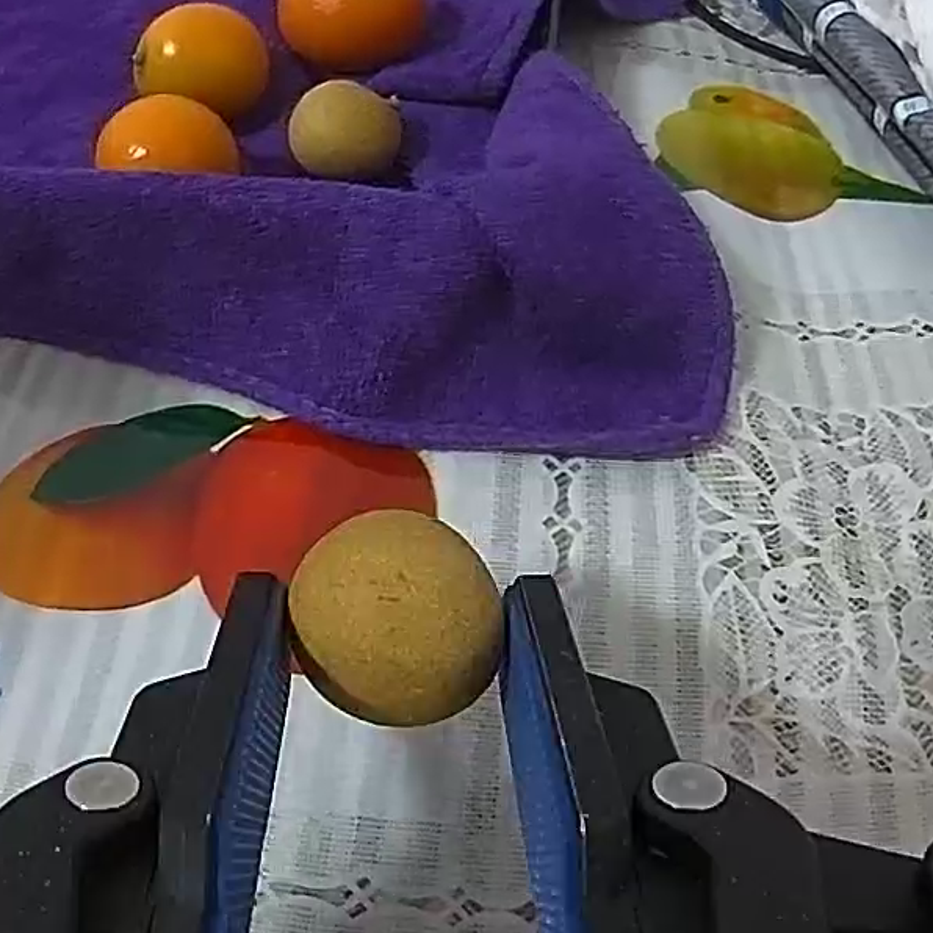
Input: How much is the width of the yellowish fruit at [396, 617]?
Output: 2.4 cm.
Input: The purple towel or the small orange at [354, 2], which one's closer?
Output: The purple towel.
